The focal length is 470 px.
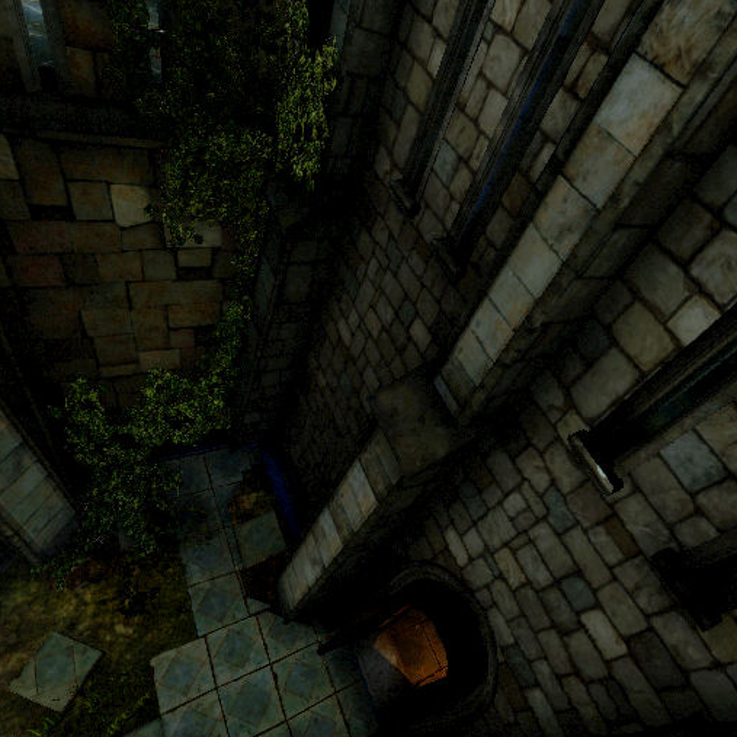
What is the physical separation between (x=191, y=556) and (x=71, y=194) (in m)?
5.61

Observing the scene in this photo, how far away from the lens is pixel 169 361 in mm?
7806

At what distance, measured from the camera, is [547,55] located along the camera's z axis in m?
3.30

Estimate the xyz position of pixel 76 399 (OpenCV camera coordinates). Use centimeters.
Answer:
(-442, 51, 744)

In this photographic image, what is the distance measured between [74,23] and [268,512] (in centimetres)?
686

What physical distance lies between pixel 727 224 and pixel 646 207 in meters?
0.42

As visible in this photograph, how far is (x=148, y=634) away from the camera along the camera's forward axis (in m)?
7.08

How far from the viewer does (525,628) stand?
13.2ft

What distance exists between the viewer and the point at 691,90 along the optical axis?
2048mm

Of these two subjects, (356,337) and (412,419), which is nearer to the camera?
(412,419)

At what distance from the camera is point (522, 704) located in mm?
4128

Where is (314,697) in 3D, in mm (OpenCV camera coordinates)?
(-837, 5192, 6992)

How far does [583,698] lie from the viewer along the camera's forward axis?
3.53 m

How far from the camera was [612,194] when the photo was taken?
95.6 inches

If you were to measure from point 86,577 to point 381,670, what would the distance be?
4896 millimetres

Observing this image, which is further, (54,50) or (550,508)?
(54,50)

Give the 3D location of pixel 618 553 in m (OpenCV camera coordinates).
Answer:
(1.84, 1.36, 3.18)

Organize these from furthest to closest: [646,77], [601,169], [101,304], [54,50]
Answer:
[101,304], [54,50], [601,169], [646,77]

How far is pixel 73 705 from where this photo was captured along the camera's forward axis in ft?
21.1

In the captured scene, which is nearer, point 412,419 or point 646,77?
point 646,77

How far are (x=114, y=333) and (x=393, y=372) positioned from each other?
4249mm

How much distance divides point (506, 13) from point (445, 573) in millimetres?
5029

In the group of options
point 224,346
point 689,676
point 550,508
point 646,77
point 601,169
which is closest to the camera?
point 646,77
